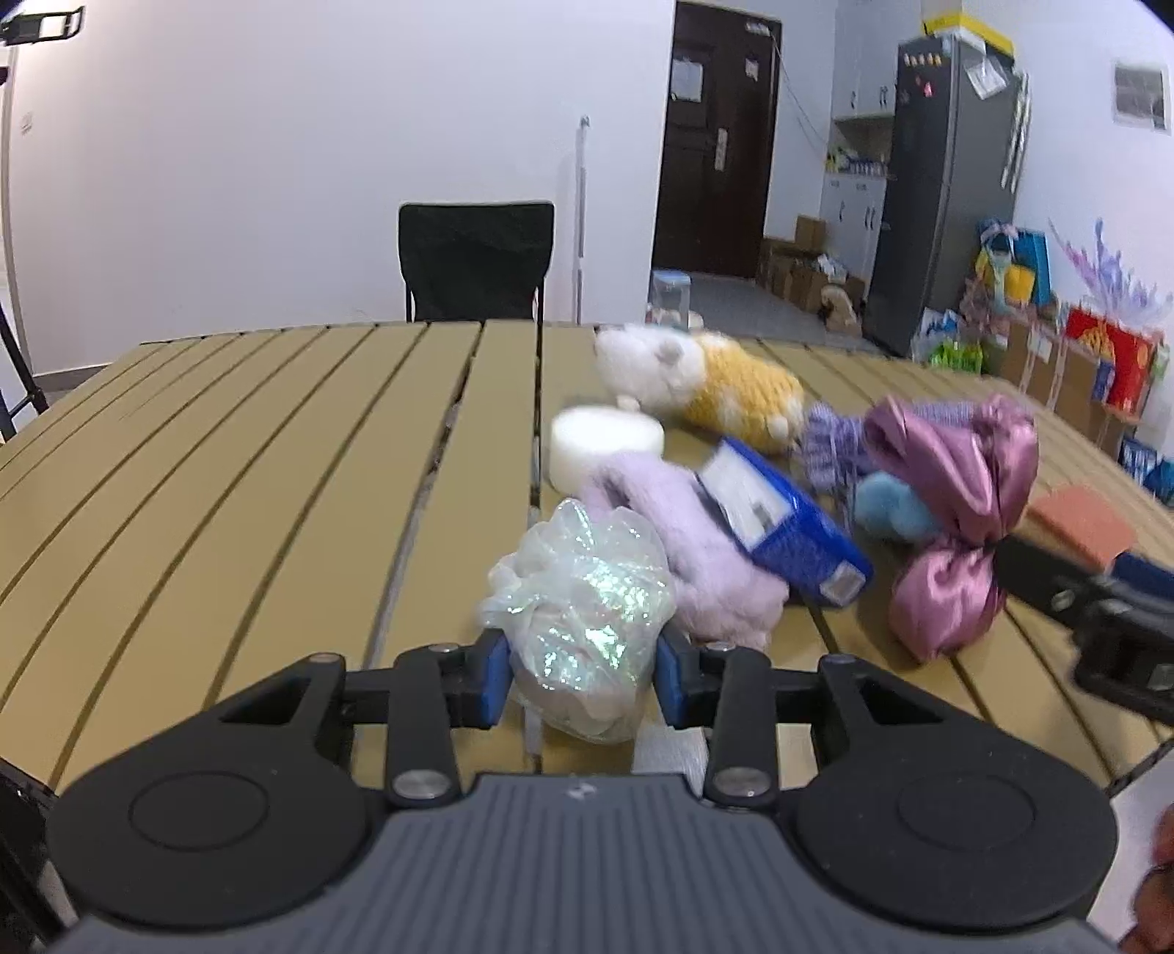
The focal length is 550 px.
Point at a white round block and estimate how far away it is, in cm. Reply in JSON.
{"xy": [585, 435], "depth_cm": 27.8}
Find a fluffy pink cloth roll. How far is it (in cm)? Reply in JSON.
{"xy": [731, 601], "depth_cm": 18.3}
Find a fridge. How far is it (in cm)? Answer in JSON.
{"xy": [955, 160], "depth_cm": 180.5}
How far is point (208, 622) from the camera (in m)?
0.19
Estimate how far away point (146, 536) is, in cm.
22.7
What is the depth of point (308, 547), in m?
0.23
